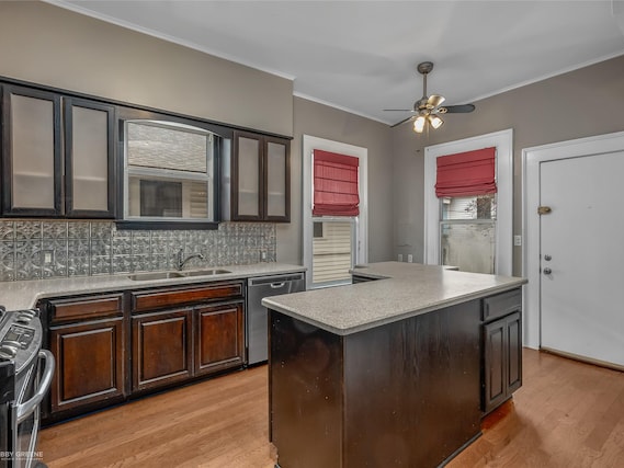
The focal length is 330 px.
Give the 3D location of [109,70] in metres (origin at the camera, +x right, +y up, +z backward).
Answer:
(-1.66, 1.34, -2.68)

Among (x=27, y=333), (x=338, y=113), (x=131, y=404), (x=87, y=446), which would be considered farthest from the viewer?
(x=338, y=113)

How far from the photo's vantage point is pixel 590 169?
3.20m

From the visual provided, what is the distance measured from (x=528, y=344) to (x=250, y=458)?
10.7 feet

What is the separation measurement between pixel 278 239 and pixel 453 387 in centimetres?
248

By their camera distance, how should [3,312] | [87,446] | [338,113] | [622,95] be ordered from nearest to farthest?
[3,312], [87,446], [622,95], [338,113]

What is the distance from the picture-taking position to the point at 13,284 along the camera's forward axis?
7.69 feet

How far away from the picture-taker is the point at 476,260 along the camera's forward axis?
416 cm

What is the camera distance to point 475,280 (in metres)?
2.37

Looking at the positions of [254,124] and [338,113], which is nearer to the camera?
[254,124]

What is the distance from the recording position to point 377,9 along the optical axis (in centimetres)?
251

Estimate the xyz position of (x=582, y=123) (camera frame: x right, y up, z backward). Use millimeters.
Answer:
(2715, 1110, -3250)

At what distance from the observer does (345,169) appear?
448 cm

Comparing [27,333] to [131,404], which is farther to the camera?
[131,404]

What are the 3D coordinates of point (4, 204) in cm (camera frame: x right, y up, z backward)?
(-202, 19, -216)

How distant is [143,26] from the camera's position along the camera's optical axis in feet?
9.21

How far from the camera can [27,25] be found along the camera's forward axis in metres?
2.40

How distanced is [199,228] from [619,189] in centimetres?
402

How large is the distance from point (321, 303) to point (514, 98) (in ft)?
11.9

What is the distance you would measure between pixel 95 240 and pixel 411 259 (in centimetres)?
392

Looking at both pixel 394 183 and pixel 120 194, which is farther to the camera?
pixel 394 183

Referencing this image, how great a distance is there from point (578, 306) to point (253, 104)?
12.9 feet

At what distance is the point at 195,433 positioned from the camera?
84.1 inches
